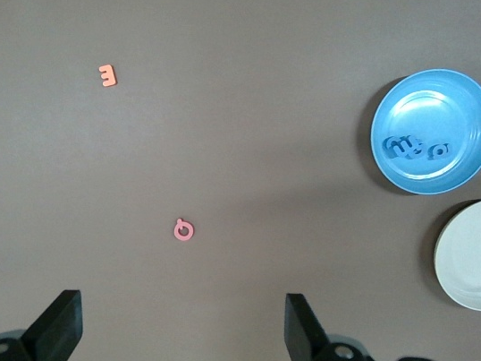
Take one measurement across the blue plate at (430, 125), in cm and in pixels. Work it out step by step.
Real span ~ 19.7 cm
Edges: (430, 70), (430, 193)
Span in the image = 193 - 70 = 123 px
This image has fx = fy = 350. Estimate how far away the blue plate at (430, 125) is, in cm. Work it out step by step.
Depth = focal length * real span / span in the image = 350 * 19.7 / 123 = 56.1 cm
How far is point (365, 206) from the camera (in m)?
0.590
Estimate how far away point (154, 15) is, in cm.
54.4
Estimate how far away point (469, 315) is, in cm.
61.9
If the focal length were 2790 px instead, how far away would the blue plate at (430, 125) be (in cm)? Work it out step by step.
Depth = focal length * real span / span in the image = 2790 * 19.7 / 123 = 446.9 cm
